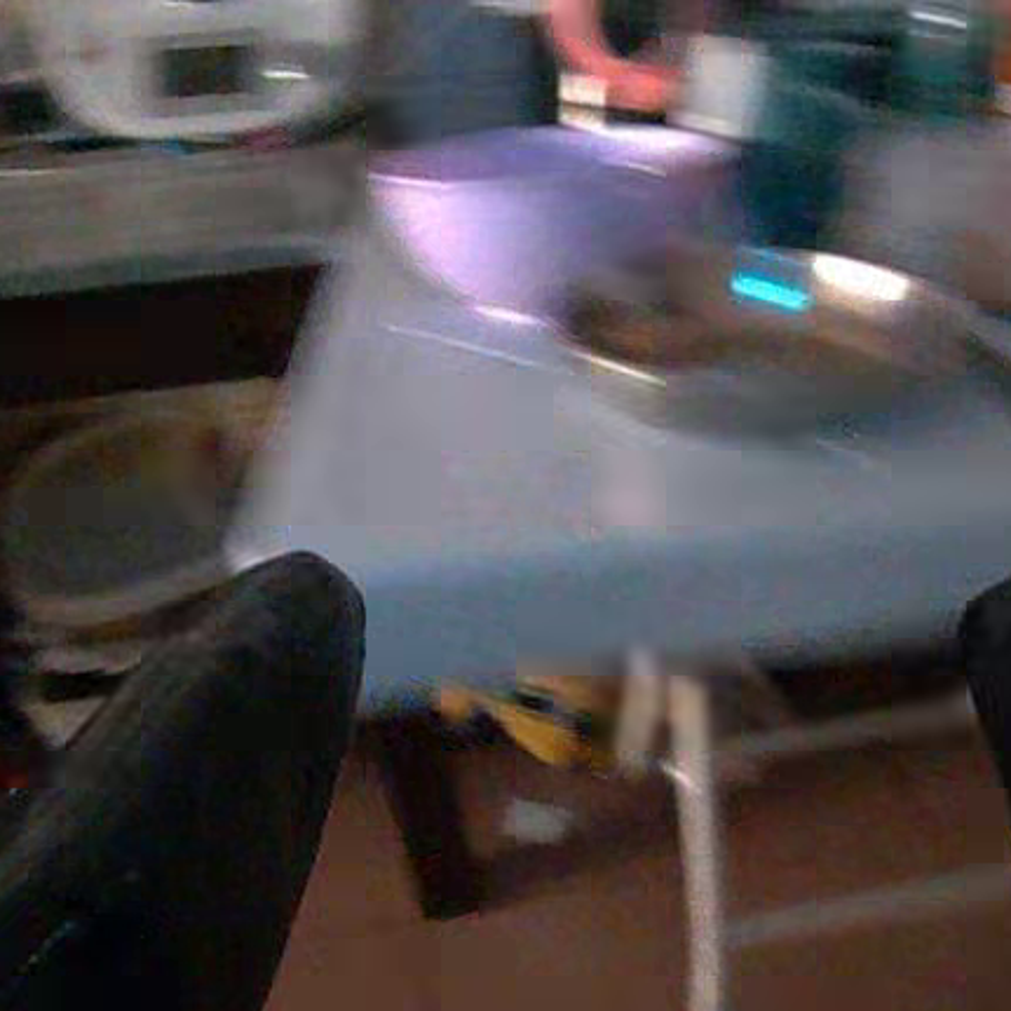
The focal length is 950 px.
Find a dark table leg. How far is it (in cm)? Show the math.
Position in the image: (416, 744)
Edge pixels: (398, 824), (457, 811)
Size in pixels = sqrt((457 - 398)^2 + (824 - 811)^2) = 60 px
Real size: about 5.8 cm
Depth = focal length * real size / size in pixels = 950 * 5.8 / 60 = 91.8 cm
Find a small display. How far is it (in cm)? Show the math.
Position in the image: (198, 71)
Edge pixels: (163, 71), (249, 71)
Size in pixels = 249 - 163 = 86 px
Real size: about 8.2 cm
Depth = focal length * real size / size in pixels = 950 * 8.2 / 86 = 90.6 cm
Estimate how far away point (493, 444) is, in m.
0.319
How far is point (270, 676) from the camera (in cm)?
7.8
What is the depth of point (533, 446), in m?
0.316
